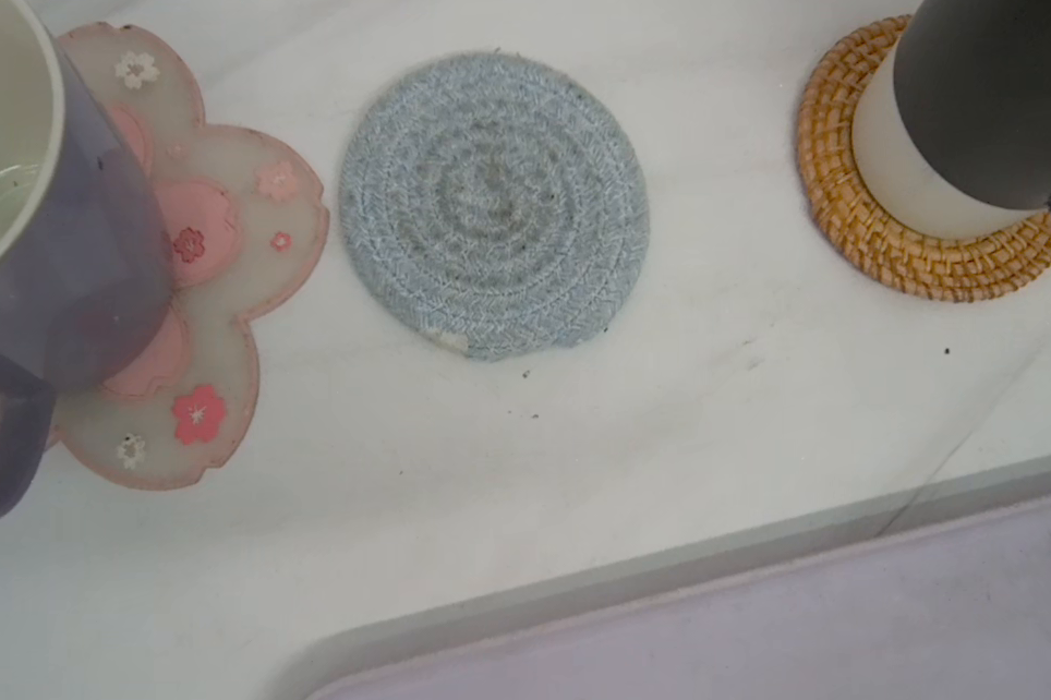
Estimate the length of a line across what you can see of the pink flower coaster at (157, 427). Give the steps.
Real size ≈ 13.1 cm
Edges: (187, 484), (196, 85)
Size in pixels = √((196 - 187)² + (484 - 85)²) = 399 px
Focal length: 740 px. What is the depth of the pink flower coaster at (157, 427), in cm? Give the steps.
Distance from the camera = focal length · real size / size in pixels = 740 · 13.1 / 399 = 24.3 cm
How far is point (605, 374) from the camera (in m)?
0.25
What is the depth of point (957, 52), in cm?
20.7
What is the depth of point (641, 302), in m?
0.26
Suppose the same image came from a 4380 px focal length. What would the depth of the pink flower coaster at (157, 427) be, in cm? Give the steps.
Distance from the camera = focal length · real size / size in pixels = 4380 · 13.1 / 399 = 143.8 cm
